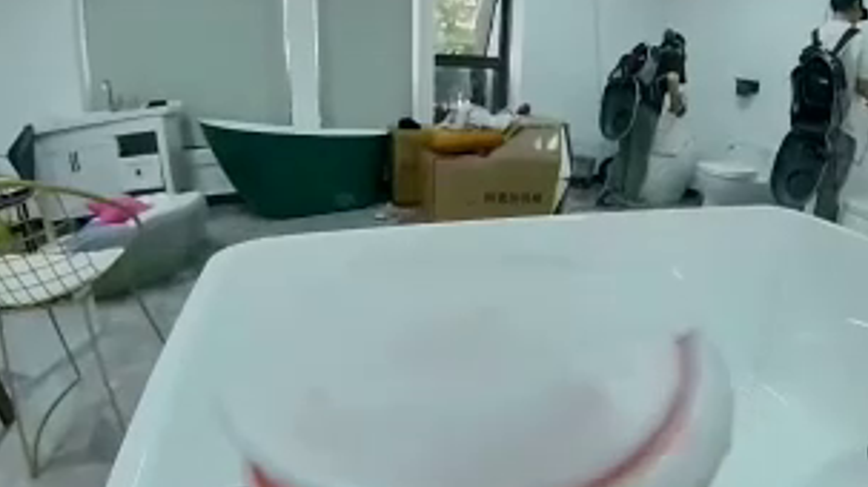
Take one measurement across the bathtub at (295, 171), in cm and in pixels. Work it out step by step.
True size ≈ 101.0 cm
Endpoints: (221, 166), (384, 177)
Apparent size = sqrt((384 - 221)^2 + (177 - 166)^2) = 163 px
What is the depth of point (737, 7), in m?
2.557
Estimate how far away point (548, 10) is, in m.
3.005
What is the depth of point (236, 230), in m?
2.387
